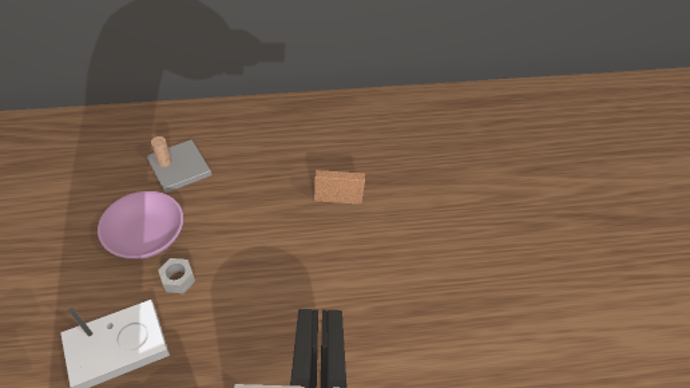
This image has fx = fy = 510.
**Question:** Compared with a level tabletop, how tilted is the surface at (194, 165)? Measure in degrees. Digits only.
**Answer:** 0

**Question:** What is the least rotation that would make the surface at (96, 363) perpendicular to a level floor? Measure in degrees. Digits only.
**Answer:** 90

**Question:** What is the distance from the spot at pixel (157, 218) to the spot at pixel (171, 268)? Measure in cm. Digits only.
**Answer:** 8

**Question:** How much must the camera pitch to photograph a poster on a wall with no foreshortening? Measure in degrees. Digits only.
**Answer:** 49

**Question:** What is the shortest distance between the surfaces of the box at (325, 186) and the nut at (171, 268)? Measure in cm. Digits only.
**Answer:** 17

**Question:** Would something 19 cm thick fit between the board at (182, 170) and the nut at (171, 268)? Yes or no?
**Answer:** No

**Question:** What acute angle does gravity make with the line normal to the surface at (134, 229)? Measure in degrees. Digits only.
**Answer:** 1

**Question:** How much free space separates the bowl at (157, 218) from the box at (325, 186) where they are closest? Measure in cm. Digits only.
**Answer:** 15

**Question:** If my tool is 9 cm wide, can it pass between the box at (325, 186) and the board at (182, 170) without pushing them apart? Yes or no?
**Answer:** Yes

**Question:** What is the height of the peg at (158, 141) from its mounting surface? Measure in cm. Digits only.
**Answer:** 4

